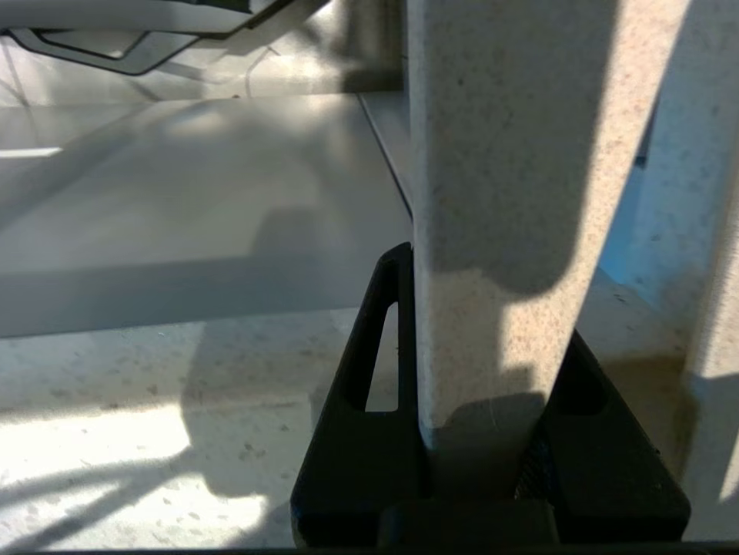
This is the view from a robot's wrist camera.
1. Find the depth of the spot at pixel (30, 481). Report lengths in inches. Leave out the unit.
5.5
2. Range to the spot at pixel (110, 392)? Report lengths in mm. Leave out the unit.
136
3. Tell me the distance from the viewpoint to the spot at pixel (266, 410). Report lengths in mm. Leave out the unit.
137
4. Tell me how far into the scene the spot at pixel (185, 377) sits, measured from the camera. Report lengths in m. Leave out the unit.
0.139
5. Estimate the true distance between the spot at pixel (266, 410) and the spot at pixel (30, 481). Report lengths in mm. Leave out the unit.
66
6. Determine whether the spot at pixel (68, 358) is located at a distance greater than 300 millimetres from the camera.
No
